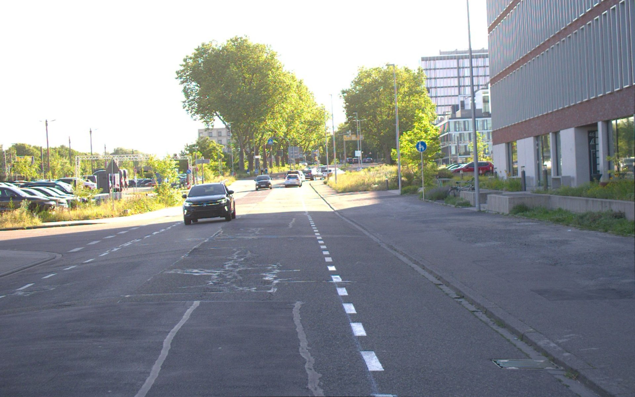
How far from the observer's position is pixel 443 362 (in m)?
9.32

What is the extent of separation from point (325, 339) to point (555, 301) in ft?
11.3

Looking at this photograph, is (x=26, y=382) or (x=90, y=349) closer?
(x=26, y=382)

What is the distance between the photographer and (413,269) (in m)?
18.3

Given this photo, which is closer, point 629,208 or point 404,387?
point 404,387

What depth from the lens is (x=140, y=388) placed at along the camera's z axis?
26.7ft

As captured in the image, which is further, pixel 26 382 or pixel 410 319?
pixel 410 319

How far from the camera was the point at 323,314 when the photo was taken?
493 inches

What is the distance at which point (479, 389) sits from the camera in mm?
8165

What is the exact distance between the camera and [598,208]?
1133 inches

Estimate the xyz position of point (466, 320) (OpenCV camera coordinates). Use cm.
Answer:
(160, 132, 1196)

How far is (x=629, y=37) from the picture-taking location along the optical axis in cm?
3959

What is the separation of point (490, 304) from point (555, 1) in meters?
42.7

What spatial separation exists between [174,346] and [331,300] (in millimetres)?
4123

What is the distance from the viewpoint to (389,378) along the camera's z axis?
851cm

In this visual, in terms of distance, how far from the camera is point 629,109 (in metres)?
40.0

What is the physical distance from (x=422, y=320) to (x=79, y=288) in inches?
273

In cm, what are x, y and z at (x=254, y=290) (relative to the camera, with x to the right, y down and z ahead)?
(-81, 128, 1523)

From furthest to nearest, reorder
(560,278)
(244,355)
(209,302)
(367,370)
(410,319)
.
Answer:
(560,278) → (209,302) → (410,319) → (244,355) → (367,370)

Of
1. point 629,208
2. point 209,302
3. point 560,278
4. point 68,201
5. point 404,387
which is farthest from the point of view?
point 68,201

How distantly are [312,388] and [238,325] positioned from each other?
3.33m

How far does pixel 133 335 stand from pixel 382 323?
8.47ft

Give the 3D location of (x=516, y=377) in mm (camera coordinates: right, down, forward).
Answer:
(1532, 1383, 8626)
